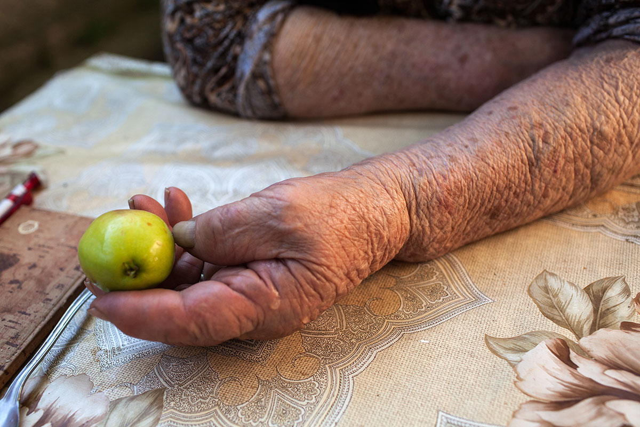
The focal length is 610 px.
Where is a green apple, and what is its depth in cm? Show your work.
Position in the image: (127, 250)
Edges: (78, 255), (174, 245)
Apparent span = √((174 - 78)² + (255 - 245)²) = 97 px
Physical span ≈ 4.9 cm
Depth = focal length · physical span / apparent span = 610 · 4.9 / 97 = 30.8 cm
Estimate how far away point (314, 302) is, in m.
0.327
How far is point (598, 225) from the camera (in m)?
0.408
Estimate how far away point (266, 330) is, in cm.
32.2
